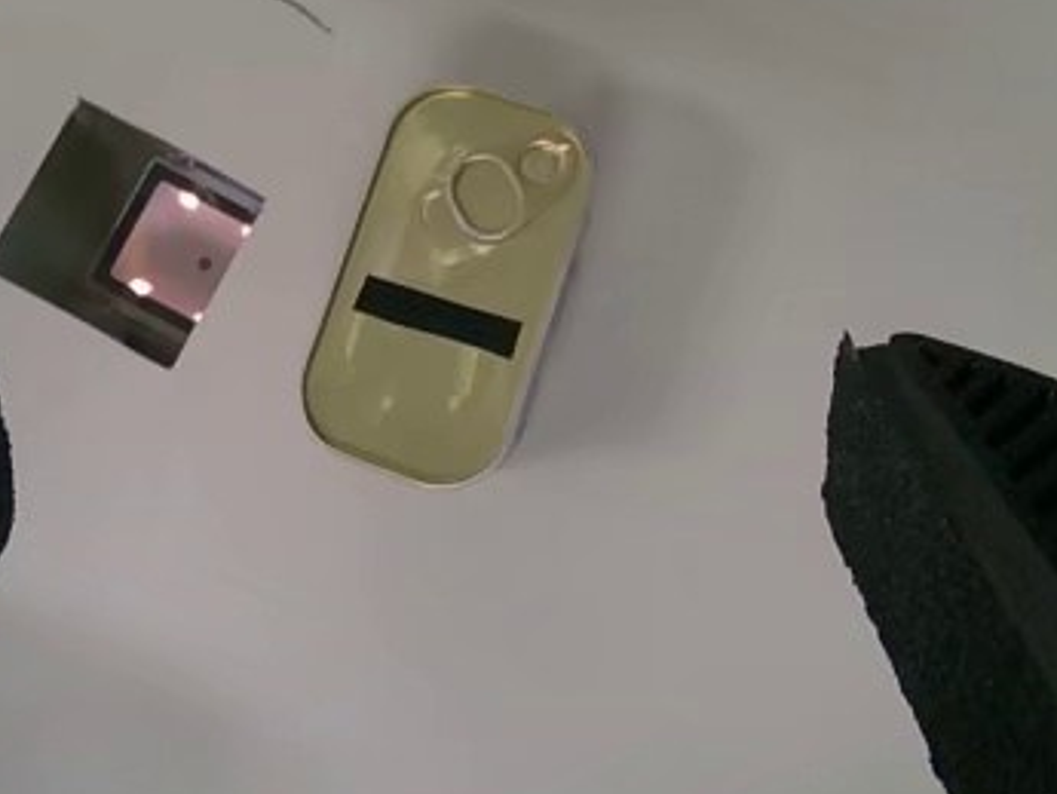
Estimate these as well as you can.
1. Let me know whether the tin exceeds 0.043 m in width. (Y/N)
Y
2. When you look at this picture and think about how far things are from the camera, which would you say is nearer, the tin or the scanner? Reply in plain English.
the tin
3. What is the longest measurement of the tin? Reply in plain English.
0.099 m end to end.
